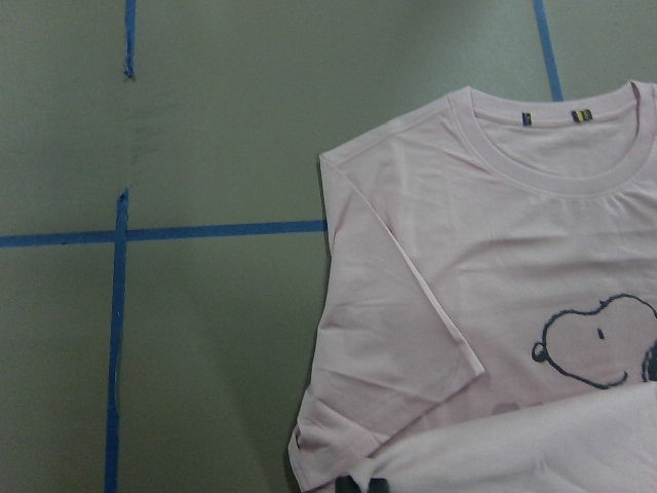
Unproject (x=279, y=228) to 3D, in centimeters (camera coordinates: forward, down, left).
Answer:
(41.4, -1.8, 4.3)

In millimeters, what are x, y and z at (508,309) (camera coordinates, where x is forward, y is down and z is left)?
(399, 50, -150)

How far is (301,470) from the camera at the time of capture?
0.369m

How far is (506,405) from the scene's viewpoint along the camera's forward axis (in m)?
0.382

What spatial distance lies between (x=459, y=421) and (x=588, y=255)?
181 millimetres

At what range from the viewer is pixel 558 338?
0.395 meters

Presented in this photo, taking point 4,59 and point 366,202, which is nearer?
point 366,202

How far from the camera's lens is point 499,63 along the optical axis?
0.453m

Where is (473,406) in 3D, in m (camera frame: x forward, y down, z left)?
(0.381, 0.125, -0.115)

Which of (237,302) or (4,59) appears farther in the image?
(4,59)

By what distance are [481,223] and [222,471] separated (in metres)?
0.294

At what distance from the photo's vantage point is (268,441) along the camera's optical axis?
37.4 cm

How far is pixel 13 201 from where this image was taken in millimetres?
416

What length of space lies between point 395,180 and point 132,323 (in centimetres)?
25.4

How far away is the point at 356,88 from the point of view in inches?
17.53

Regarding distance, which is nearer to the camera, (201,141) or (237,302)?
(237,302)

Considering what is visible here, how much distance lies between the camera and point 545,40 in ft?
1.510

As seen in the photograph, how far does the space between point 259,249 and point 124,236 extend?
4.58 inches

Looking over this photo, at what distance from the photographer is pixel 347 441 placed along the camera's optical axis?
0.375m

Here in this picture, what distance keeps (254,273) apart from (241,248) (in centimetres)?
2.5

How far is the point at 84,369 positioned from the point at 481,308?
0.329 metres
